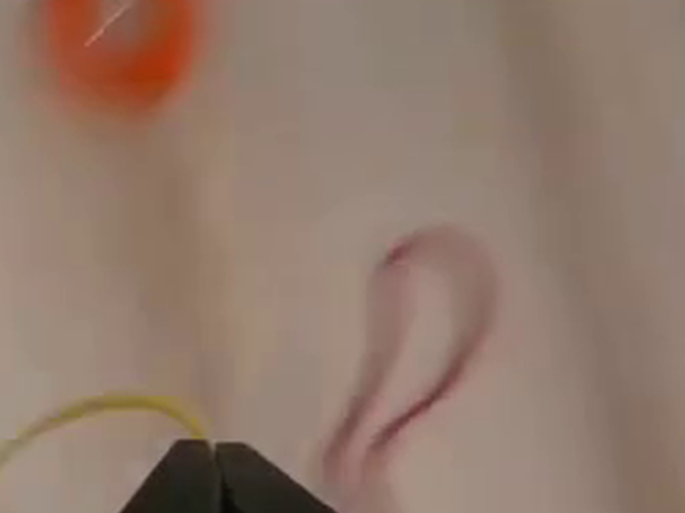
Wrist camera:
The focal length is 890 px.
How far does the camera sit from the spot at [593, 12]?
From the viewpoint of this photo, the spot at [593, 12] is 32.0 centimetres away.
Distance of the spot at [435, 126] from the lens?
The spot at [435, 126] has a depth from the camera of 27.1 centimetres.
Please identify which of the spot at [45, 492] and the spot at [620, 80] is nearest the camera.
The nearer to the camera, of the spot at [45, 492] and the spot at [620, 80], is the spot at [45, 492].
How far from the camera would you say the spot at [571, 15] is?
The spot at [571, 15] appears at a camera distance of 31.4 centimetres.
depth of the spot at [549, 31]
The photo places the spot at [549, 31] at a depth of 30.7 centimetres.
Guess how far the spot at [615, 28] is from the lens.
The distance between the lens and the spot at [615, 28] is 32.2 centimetres.
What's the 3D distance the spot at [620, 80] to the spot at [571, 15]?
Between the spot at [620, 80] and the spot at [571, 15], the distance is 2.6 centimetres.
